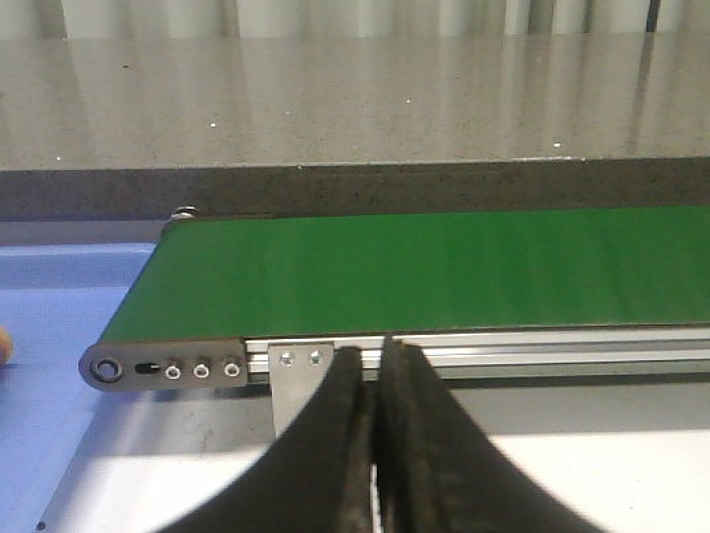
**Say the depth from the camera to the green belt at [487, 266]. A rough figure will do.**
It's about 15 inches away.

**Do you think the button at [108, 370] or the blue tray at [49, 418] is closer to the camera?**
That would be the button.

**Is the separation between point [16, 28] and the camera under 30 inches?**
no

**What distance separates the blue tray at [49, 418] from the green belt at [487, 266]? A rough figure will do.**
Somewhere around 11 inches.

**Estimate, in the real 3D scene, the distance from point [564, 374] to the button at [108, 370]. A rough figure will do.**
My estimate is 9 inches.

